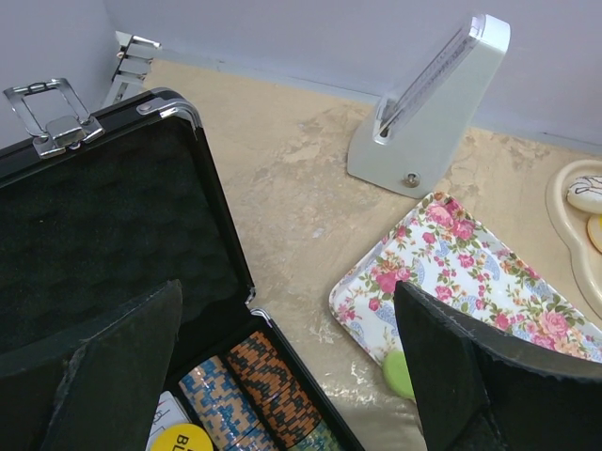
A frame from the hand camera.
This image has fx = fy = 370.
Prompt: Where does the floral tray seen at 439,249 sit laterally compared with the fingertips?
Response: Approximately 6.5 inches to the right.

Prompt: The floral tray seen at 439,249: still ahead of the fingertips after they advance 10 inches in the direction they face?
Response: Nope.

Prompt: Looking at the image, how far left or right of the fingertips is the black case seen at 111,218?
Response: Roughly 4.1 inches to the left.

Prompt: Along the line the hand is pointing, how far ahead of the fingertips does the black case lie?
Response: Roughly 2.5 inches.

